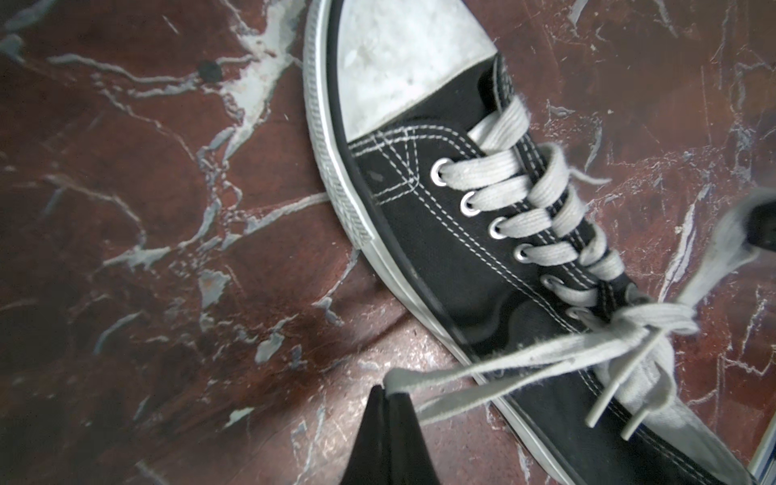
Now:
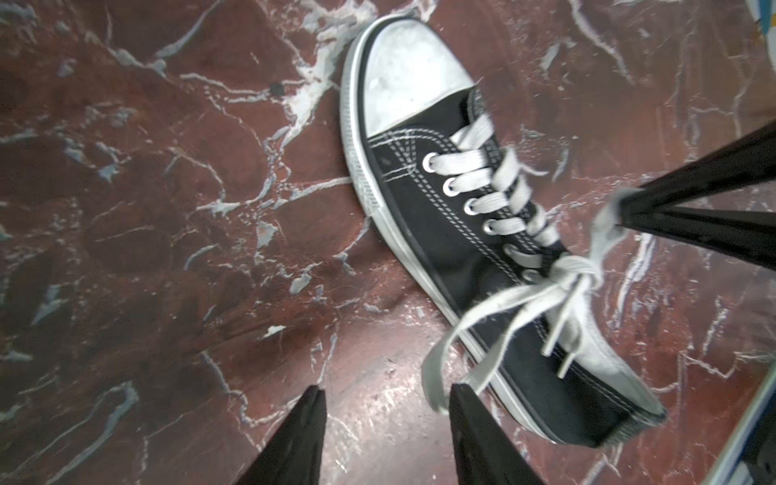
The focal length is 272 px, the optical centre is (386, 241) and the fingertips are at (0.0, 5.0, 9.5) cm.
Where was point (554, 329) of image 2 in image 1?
[612, 385]
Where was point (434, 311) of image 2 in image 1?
[447, 356]
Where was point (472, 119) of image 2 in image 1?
[500, 105]
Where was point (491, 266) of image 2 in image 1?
[526, 303]
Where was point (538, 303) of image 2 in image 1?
[594, 360]
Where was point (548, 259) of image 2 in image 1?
[607, 296]
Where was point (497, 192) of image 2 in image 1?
[537, 208]
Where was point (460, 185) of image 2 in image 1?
[484, 202]
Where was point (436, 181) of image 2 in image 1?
[449, 198]
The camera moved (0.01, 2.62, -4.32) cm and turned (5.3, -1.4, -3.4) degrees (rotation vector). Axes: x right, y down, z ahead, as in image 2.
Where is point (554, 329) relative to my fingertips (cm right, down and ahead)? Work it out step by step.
In image 1: (612, 385)
Lens distortion: small
Corrected for the turn = (612, 385) rotated by (-5.3, 1.4, 3.4) degrees = (627, 437)
Parallax in y = 437 - 329 = 108 px
Pixels from centre = 437 - 241 = 196 px
Depth = (focal length × move down - pixels from centre × move ahead) / parallax = (272 × 2.62 - 196 × (-4.32)) / 108 = (712.64 - (-846.72)) / 108 = 1559.36 / 108 = 14.4 cm
Right of the camera ≈ 8.9 cm
Down from the camera ≈ 4.3 cm
Offset = (right, down, depth) - fingertips = (8.9, 4.3, 14.4) - (0.0, 5.0, 9.5) = (8.9, -0.7, 4.9) cm
Between the fingers? no
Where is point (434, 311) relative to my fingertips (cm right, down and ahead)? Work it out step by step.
In image 1: (447, 356)
Lens distortion: small
Corrected for the turn = (447, 356) rotated by (-5.3, 1.4, 3.4) degrees = (449, 392)
Parallax in y = 392 - 311 = 81 px
Pixels from centre = 392 - 241 = 151 px
Depth = (focal length × move down - pixels from centre × move ahead) / parallax = (272 × 2.62 - 151 × (-4.32)) / 81 = (712.64 - (-652.32)) / 81 = 1364.96 / 81 = 16.9 cm
Right of the camera ≈ 2.9 cm
Down from the camera ≈ 4.1 cm
Offset = (right, down, depth) - fingertips = (2.9, 4.1, 16.9) - (0.0, 5.0, 9.5) = (2.9, -0.9, 7.4) cm
Between the fingers? no
